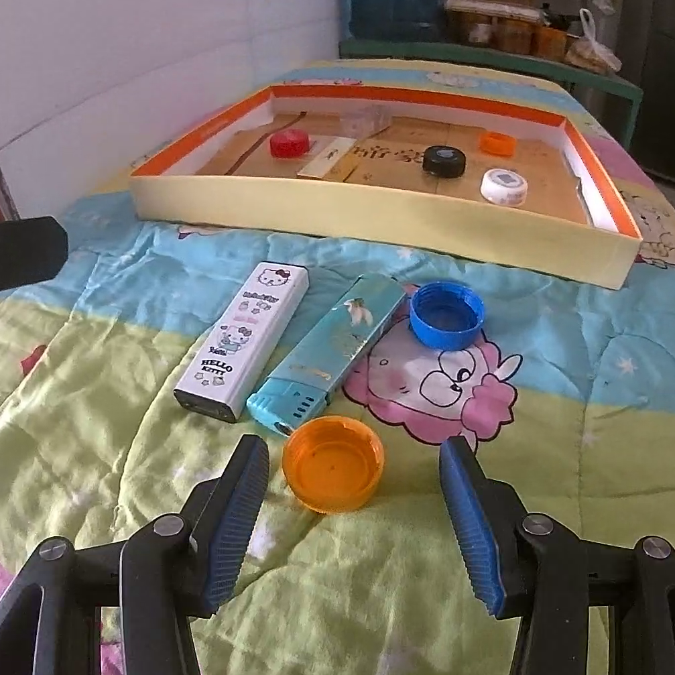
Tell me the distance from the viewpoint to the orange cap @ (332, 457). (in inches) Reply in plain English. The orange cap @ (332, 457) lies at roughly 4.9 in from the camera.
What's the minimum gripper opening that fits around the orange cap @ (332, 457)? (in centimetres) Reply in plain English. To fit around the orange cap @ (332, 457), the fingers should spread 3.0 cm.
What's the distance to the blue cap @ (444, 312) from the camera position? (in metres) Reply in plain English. From the lens, the blue cap @ (444, 312) is about 0.172 m away.
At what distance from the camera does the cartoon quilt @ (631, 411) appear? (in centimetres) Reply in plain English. The cartoon quilt @ (631, 411) appears at a camera distance of 13.9 cm.
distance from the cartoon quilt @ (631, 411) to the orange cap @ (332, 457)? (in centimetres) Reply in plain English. A string stretched from the cartoon quilt @ (631, 411) to the orange cap @ (332, 457) would measure 12.0 cm.
